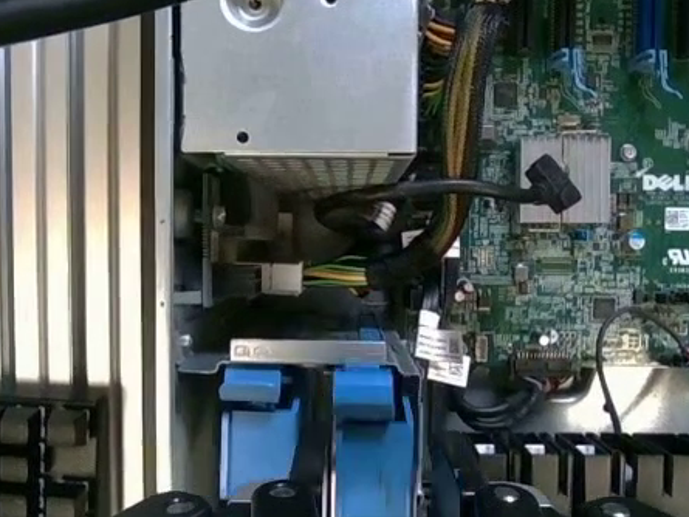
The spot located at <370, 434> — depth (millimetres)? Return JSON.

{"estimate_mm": 171}

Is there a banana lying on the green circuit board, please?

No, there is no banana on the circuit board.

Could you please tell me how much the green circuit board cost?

I'm sorry, but the photo can't show what the circuit board cost.

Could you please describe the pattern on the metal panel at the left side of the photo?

It has long vertical ridges that look like stripes.

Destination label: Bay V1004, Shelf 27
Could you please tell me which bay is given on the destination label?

Bay V1004

